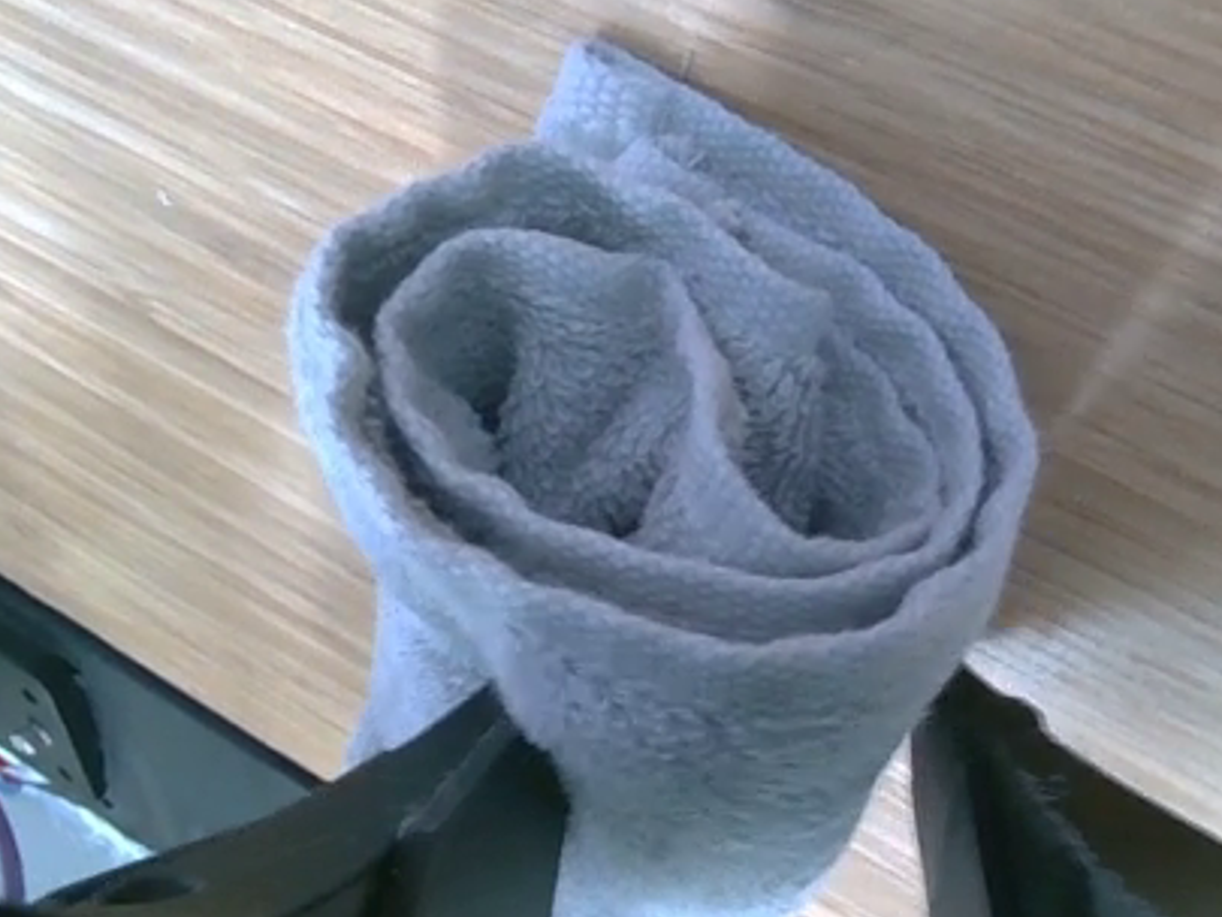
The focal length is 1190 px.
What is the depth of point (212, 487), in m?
0.224
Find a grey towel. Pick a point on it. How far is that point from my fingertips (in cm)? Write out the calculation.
Where the fingertips would meet: at (739, 672), depth ≈ 14.9 cm
Grey towel: at (668, 426), depth ≈ 11.3 cm
Forward = object depth − fingertip depth = 11.3 − 14.9 = -3.6 cm
Right of the fingertips ≈ -0.6 cm
Down from the fingertips ≈ -2.8 cm
Total distance = √(forward² + right² + down²) = √((-3.6)² + (-0.6)² + (-2.8)²) = 4.6 cm
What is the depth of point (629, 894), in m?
0.134
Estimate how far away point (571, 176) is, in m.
0.116
